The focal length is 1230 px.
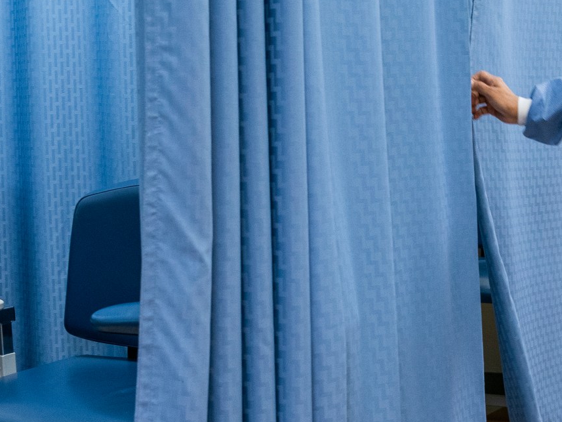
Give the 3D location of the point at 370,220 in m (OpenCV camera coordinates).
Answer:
(0.14, 0.01, 1.95)

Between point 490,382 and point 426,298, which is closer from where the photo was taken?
point 426,298

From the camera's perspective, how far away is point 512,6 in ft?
8.32

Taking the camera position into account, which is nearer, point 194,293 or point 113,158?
point 194,293

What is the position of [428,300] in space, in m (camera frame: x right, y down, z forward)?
(0.25, 0.15, 2.10)

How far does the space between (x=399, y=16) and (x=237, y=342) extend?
2.14ft

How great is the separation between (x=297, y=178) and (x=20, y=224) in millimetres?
1561

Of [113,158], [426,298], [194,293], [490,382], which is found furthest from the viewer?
[490,382]

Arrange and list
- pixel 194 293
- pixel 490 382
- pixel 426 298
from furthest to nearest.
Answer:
pixel 490 382, pixel 426 298, pixel 194 293

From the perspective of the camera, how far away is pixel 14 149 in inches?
125

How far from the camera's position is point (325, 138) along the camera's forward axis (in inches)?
72.0

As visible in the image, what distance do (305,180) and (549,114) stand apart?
736mm

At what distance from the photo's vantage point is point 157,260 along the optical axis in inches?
65.9

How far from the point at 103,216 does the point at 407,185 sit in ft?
3.01

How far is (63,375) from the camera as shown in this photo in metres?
2.57

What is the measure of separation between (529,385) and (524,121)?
1.68 feet

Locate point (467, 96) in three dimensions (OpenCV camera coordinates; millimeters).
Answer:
(337, -208, 2212)

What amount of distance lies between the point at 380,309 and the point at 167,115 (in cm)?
51

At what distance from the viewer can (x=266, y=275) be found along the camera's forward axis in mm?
1765

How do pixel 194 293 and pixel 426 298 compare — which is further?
pixel 426 298

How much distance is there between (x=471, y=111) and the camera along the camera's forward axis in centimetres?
223

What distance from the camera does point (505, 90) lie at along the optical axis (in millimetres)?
2347

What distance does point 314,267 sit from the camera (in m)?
1.83
